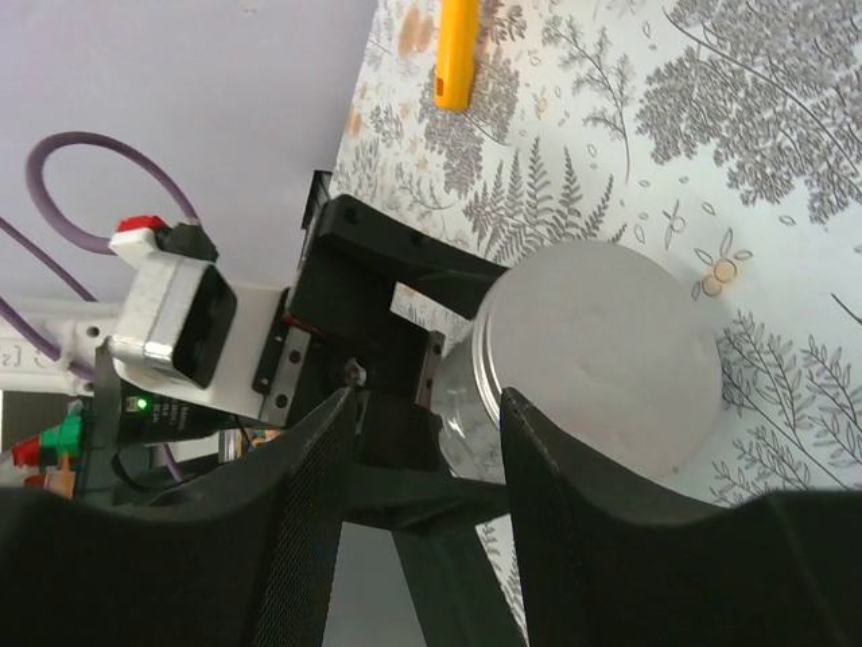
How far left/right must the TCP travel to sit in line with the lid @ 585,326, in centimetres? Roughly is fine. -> 5 cm right
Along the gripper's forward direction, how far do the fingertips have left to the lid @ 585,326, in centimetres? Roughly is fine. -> Around 3 cm
